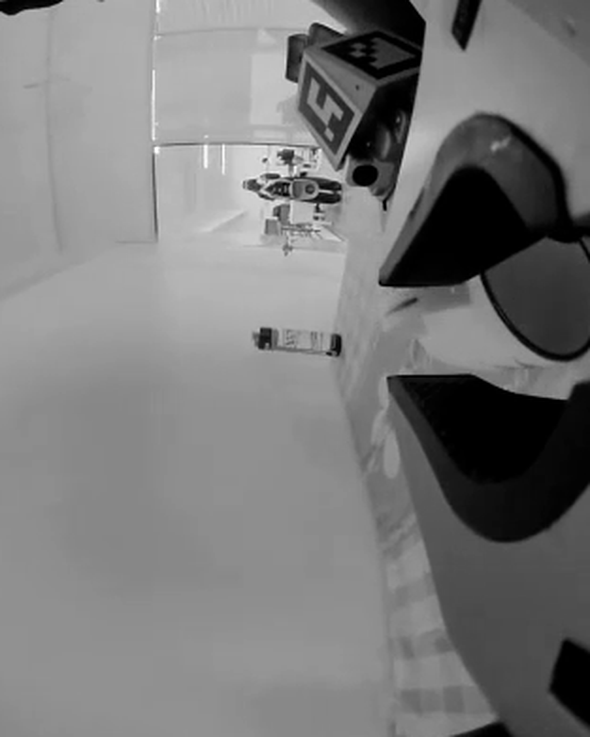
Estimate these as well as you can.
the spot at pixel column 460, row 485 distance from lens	0.06 metres.
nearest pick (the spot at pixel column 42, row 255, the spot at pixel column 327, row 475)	The spot at pixel column 327, row 475.
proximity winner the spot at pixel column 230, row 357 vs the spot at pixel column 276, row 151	The spot at pixel column 230, row 357.
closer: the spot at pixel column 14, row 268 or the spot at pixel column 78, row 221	The spot at pixel column 14, row 268.
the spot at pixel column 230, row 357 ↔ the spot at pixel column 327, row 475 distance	0.47 metres.
